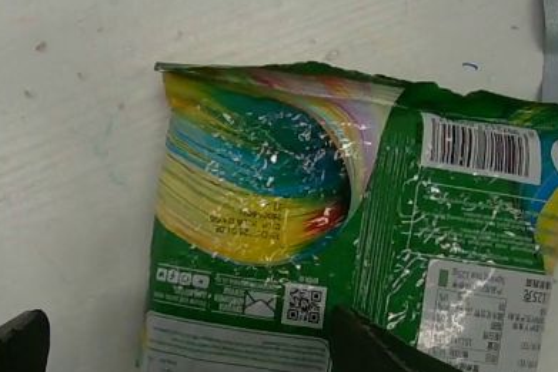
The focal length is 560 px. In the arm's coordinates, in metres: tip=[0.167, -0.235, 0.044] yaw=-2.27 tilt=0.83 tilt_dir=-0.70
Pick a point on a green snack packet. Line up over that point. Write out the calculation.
Green snack packet: at (233, 349)
Where the gripper would land: (191, 310)
Gap right in the picture ≈ 0.013 m
Gap up in the picture ≈ -0.010 m
Picture right, in the arm's axes = (cos(yaw), sin(yaw)) = (cos(-2.27), sin(-2.27)) = (-0.644, -0.765)
Picture up, in the arm's axes = (-sin(yaw), cos(yaw)) = (0.765, -0.644)
Move = gap right × picture right + gap up × picture up = 0.013 × (-0.644, -0.765) + (-0.010) × (0.765, -0.644) = (-0.016, -0.004) m
Goal = tip + move = (0.167, -0.235) + (-0.016, -0.004) = (0.151, -0.239) m
Length of the move = √((-0.016)² + (-0.004)²) = 0.016 m
Lined up to begin with (within 0.02 m)? 0.016 < 0.02, so yes
